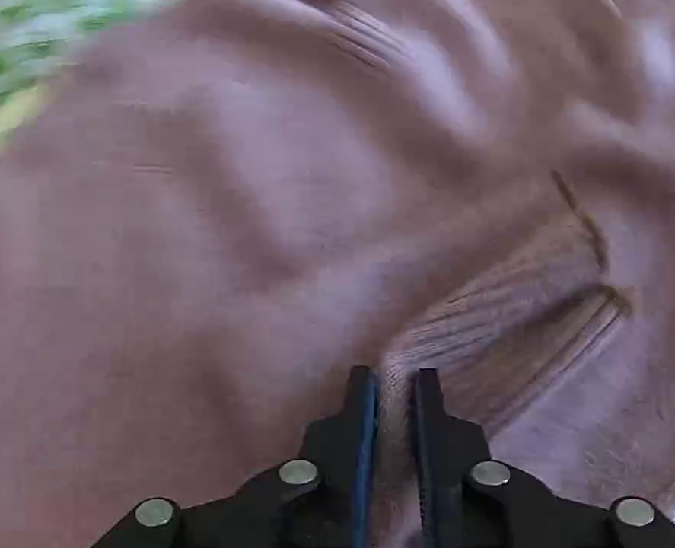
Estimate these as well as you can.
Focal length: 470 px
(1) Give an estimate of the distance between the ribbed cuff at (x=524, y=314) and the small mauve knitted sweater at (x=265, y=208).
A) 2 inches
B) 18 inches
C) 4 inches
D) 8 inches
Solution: C)
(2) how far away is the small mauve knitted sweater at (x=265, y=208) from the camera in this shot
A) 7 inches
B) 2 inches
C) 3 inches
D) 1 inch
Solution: A)
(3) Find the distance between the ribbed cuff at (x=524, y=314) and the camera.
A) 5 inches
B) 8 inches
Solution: A)
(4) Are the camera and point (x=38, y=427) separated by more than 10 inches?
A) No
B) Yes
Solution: A)
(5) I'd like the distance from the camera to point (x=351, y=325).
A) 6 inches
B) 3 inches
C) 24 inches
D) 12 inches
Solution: A)
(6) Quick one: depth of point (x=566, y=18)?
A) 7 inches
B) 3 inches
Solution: A)
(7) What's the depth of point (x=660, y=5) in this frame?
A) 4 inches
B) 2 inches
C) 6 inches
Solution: C)
